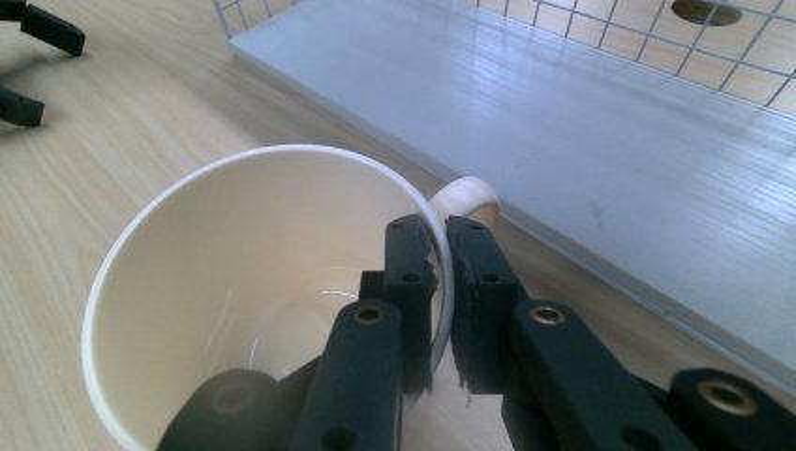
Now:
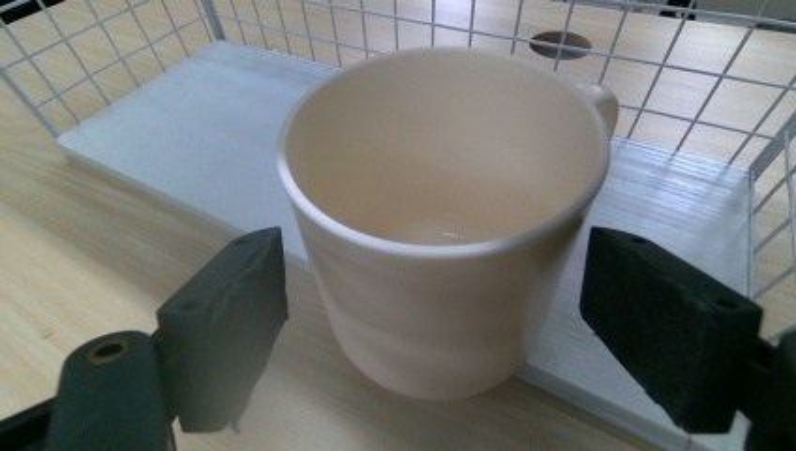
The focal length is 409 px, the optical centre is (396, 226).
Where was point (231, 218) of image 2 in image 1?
[376, 121]
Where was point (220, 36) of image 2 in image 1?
out of view
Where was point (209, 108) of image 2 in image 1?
[357, 29]
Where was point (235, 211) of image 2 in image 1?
[380, 116]
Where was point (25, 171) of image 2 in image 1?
[201, 65]
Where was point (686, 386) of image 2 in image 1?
on the gripper
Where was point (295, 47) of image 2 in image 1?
out of view
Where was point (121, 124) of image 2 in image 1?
[282, 34]
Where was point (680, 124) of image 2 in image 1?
out of view
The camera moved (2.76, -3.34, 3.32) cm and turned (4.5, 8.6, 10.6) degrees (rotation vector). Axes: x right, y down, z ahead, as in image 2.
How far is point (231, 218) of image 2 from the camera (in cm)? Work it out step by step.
In image 1: (376, 121)
Lens distortion: small
Corrected for the turn = (376, 121) rotated by (-4.5, -8.6, -10.6) degrees = (298, 164)
Shift in x = 298 - 231 = 67 px
Pixels from centre = 298 - 396 = -98 px
Depth = (focal length * move right - pixels from centre * move ahead) / shift = (409 * 2.76 - (-98) * 3.32) / 67 = (1128.84 - (-325.36)) / 67 = 1454.2 / 67 = 21.7 cm
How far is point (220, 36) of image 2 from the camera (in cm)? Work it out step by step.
In image 1: out of view, so can't triangulate
Estimated depth ≈ 35.8 cm
